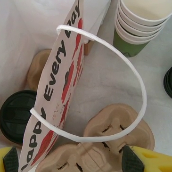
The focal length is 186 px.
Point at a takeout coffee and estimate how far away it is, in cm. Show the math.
Location: (16, 116)
Edge pixels: (7, 139), (22, 90)
Apparent size = √((22 − 7)² + (139 − 90)²) = 51 px
Physical size ≈ 8.2 cm
Distance = focal length × physical size / apparent size = 186 × 8.2 / 51 = 29.9 cm
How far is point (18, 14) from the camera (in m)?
0.295
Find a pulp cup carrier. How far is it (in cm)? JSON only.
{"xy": [99, 154], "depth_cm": 30.6}
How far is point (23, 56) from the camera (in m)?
0.361
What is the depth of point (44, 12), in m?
0.270
